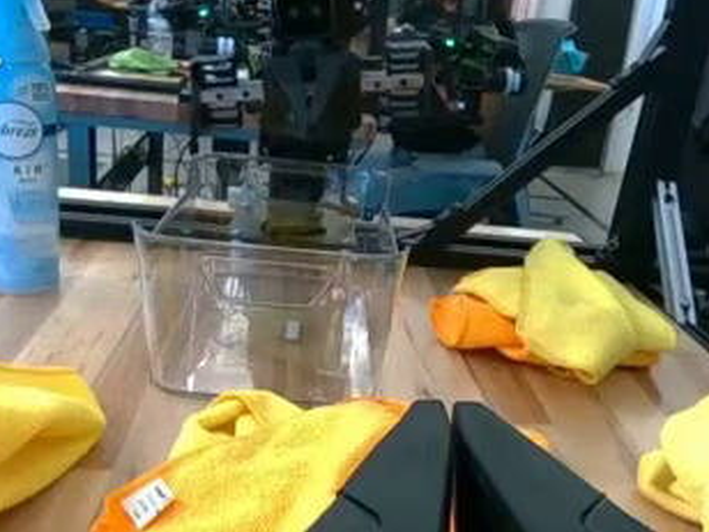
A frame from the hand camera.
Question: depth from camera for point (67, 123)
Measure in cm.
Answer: 175 cm

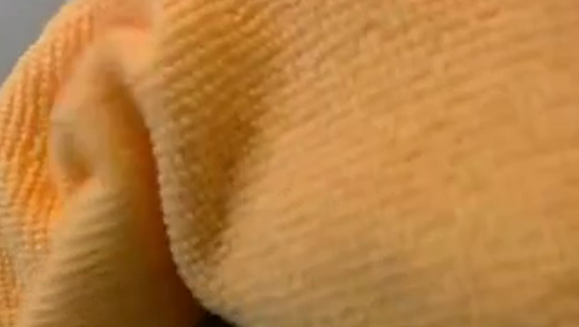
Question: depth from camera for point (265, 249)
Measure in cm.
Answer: 7 cm

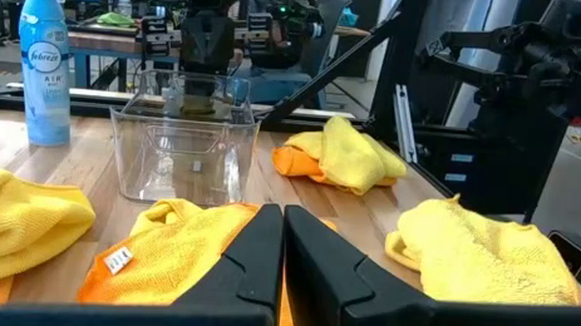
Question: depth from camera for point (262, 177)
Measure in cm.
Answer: 58 cm

